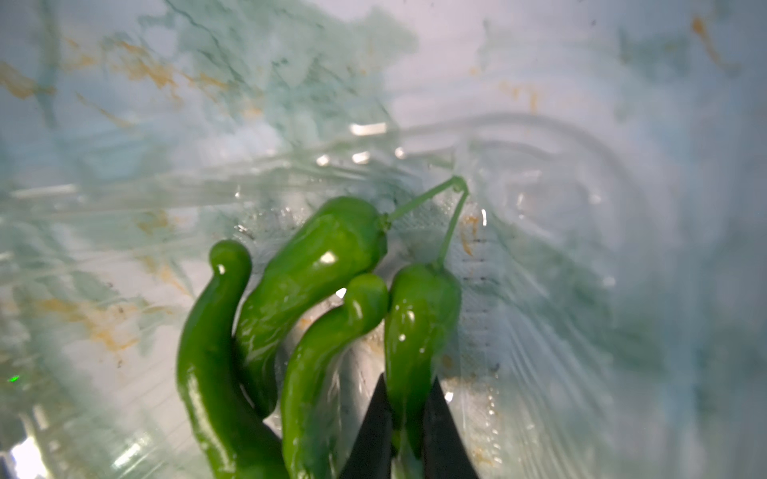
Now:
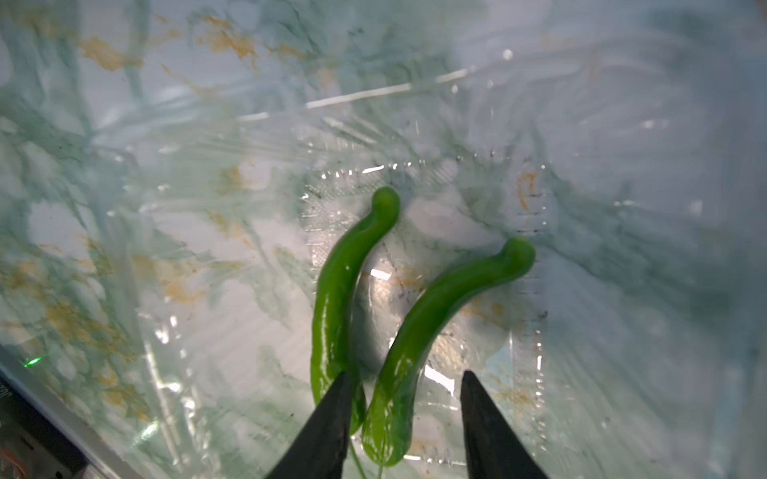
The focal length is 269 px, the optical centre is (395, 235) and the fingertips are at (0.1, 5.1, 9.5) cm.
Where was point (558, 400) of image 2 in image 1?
[515, 460]
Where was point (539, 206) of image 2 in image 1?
[484, 252]
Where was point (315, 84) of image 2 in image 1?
[238, 119]
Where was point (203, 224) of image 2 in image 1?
[131, 263]
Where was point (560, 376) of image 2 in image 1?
[518, 433]
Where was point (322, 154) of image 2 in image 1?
[251, 194]
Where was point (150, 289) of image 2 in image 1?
[77, 336]
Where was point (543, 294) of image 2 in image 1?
[493, 346]
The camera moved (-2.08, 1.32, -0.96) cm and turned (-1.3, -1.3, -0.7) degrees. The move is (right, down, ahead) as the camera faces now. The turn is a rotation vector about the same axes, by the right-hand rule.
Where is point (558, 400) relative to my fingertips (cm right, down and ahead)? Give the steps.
Same point in image 1: (515, 460)
Lens distortion: small
With the camera's turn undone = (515, 460) rotated by (1.3, 1.3, 0.7) degrees = (517, 453)
Disparity in y = 453 - 400 = 53 px
Pixels from centre = 453 - 235 = 218 px
Depth = (focal length * move down - pixels from centre * move ahead) / disparity = (269 * 1.32 - 218 * (-0.96)) / 53 = (355.08 - (-209.28)) / 53 = 564.36 / 53 = 10.6 cm
Right of the camera: about 6.4 cm
Down from the camera: about 6.1 cm
Offset = (right, down, depth) - fingertips = (6.4, 6.1, 10.6) - (0.1, 5.1, 9.5) = (6.3, 1.0, 1.1) cm
Between the fingers? no
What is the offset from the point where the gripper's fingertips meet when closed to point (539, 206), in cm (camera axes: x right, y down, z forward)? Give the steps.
Same point in image 1: (484, 252)
Lens distortion: small
With the camera's turn undone = (484, 252) rotated by (1.3, 1.3, 0.7) degrees = (491, 247)
Disparity in x = 491 - 539 = -48 px
Pixels from centre = 491 - 395 = 96 px
Depth = (focal length * move right - pixels from centre * move ahead) / disparity = (269 * (-2.08) - 96 * (-0.96)) / (-48) = (-559.52 - (-92.16)) / (-48) = -467.36 / (-48) = 9.7 cm
Right of the camera = (x - centre x) * depth / focal length = (539 - 395) * 9.7 / 269 = 5.2 cm
Down from the camera = (y - centre y) * depth / focal length = (206 - 235) * 9.7 / 269 = -1.0 cm
Offset = (right, down, depth) - fingertips = (5.2, -1.0, 9.7) - (0.1, 5.1, 9.5) = (5.1, -6.1, 0.2) cm
Between the fingers? no
